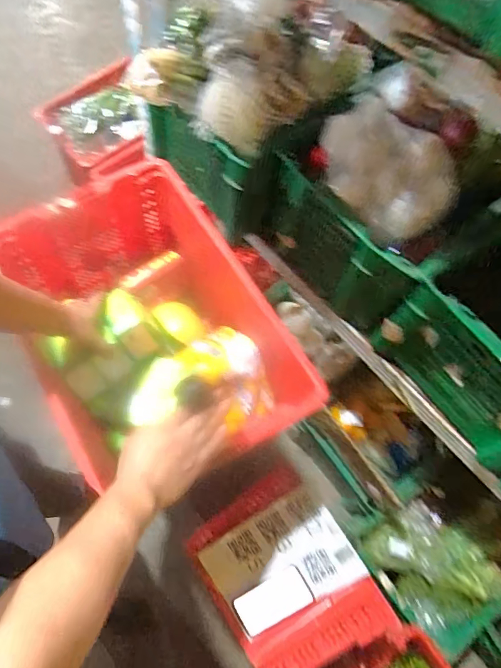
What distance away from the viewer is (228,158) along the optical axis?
839mm

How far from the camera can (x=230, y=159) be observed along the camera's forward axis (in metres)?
0.842

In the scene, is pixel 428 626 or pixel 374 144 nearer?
pixel 374 144

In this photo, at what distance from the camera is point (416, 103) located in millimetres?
857

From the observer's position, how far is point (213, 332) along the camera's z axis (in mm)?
834

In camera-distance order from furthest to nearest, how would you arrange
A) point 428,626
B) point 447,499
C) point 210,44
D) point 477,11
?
point 447,499 > point 428,626 > point 210,44 > point 477,11

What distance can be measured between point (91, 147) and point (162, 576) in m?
1.611

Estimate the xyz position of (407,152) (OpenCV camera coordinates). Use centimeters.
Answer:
(26.4, -30.8, 83.4)

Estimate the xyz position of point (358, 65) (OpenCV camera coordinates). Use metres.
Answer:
(0.198, -0.523, 0.951)

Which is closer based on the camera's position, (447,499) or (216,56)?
(216,56)

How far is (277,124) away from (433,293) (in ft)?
1.404

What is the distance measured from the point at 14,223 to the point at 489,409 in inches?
36.63

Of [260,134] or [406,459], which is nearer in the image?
[260,134]

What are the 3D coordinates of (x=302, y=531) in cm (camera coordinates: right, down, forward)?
(10.4, 43.0, 83.6)

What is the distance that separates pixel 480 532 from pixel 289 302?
905 millimetres

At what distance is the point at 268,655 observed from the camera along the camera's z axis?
2.496 ft

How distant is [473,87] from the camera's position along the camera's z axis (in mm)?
597

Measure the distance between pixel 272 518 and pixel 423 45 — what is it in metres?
0.805

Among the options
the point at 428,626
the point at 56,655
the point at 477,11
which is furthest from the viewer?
the point at 428,626

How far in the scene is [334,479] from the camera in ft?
4.511

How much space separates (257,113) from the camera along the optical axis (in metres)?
0.835

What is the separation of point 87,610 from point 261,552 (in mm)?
597

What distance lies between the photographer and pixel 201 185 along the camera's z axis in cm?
102.3
